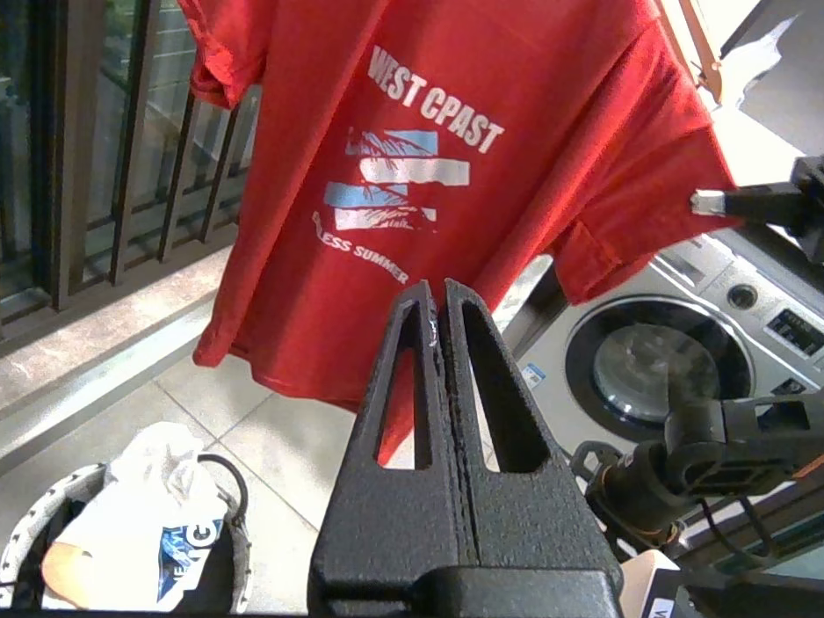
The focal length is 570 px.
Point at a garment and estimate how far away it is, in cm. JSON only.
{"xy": [502, 161], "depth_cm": 51.3}
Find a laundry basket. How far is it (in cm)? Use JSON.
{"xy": [221, 594], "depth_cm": 93.1}
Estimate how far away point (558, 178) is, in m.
0.49
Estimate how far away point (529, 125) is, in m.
0.49
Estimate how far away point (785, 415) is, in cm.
50.8
